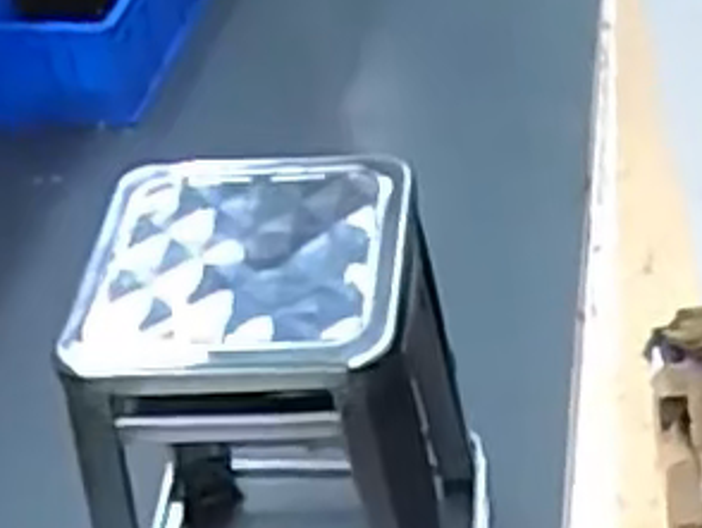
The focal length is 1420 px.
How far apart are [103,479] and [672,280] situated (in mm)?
626

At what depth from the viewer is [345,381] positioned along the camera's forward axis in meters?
1.123

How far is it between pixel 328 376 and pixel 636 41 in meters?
0.353

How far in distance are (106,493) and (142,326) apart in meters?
0.167

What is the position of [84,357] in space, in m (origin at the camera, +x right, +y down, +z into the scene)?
(-0.216, 0.076, 1.184)

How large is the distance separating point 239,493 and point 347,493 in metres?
0.129

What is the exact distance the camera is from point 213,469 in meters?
1.693

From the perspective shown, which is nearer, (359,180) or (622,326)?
(622,326)

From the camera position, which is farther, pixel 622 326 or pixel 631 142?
pixel 631 142

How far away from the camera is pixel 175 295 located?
4.025ft

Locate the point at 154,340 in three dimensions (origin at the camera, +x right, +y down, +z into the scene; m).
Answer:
(-0.160, 0.062, 1.179)

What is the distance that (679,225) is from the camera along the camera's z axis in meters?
0.830

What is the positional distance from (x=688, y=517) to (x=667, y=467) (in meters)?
0.040

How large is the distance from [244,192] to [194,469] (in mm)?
452

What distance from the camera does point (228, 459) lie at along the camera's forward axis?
1680 mm

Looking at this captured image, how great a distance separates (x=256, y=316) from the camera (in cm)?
113.4

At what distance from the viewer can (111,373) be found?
1170 mm

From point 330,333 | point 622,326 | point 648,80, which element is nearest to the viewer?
point 622,326

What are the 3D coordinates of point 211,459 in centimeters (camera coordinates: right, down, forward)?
(-16.1, 22.7, 167.1)

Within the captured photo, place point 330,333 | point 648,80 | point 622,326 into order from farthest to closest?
point 330,333
point 648,80
point 622,326

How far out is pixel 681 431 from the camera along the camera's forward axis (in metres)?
0.735

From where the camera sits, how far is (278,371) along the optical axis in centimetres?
113.6

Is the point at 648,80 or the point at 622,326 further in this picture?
the point at 648,80
